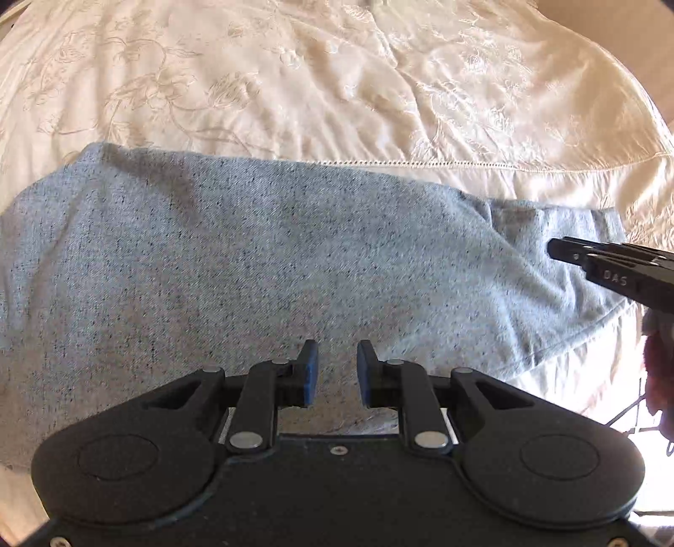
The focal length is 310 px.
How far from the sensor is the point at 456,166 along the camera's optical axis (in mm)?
293

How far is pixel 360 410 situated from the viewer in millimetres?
205

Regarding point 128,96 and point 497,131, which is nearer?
point 128,96

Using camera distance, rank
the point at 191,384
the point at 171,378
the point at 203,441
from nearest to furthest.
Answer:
the point at 203,441 → the point at 191,384 → the point at 171,378

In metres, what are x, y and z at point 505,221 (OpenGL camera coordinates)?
(0.167, 0.053, -0.279)

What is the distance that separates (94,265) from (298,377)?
0.185 m

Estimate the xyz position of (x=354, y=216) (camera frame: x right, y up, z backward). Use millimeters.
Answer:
(12, 44, -235)

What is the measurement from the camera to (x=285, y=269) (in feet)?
0.712

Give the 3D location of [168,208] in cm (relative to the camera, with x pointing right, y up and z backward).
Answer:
(-12.6, 4.9, -20.6)

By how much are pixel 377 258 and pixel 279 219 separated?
0.258ft

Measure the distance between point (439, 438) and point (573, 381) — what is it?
32.1 centimetres

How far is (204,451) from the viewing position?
5.4 cm

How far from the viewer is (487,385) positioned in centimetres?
8.3

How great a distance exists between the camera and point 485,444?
0.184 feet

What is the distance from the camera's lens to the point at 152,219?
0.200m

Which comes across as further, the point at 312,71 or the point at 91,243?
the point at 312,71

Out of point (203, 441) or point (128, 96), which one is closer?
point (203, 441)

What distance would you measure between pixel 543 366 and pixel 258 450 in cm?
30.0

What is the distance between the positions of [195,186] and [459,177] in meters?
0.243

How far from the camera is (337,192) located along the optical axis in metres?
0.235

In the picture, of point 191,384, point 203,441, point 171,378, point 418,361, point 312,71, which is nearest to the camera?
point 203,441

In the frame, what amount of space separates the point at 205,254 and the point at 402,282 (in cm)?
14.5

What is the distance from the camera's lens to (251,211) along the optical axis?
21.9cm
